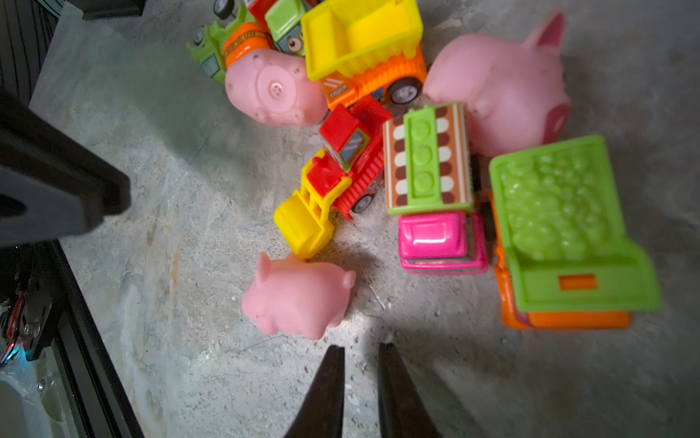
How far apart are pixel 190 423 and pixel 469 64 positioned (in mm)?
220

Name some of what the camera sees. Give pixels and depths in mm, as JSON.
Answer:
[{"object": "pink truck", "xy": [436, 234], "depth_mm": 69}, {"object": "pink pig", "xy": [298, 300], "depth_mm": 92}, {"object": "red bulldozer", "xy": [349, 166], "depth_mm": 90}, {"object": "yellow-and-orange dump truck", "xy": [363, 50], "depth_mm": 85}]

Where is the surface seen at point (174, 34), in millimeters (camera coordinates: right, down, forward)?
(-149, -138, 201)

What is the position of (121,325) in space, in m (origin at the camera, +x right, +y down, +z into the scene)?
(-0.183, 0.079, 0.191)

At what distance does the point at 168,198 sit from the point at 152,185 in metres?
0.03

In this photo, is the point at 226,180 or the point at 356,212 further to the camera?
the point at 226,180

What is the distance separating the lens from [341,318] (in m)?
0.10

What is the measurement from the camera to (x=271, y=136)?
0.459ft

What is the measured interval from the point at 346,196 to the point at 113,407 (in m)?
0.24

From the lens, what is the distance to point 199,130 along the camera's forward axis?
0.17 meters

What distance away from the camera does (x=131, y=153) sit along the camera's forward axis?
0.21m

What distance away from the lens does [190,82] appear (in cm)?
18.2

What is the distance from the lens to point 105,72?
0.25 m

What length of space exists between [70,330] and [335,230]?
287 millimetres

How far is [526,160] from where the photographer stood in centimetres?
6.2

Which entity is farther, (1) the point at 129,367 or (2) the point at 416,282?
(1) the point at 129,367

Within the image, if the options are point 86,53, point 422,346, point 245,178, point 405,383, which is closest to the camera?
point 405,383

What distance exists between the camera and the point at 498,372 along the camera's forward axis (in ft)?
0.28
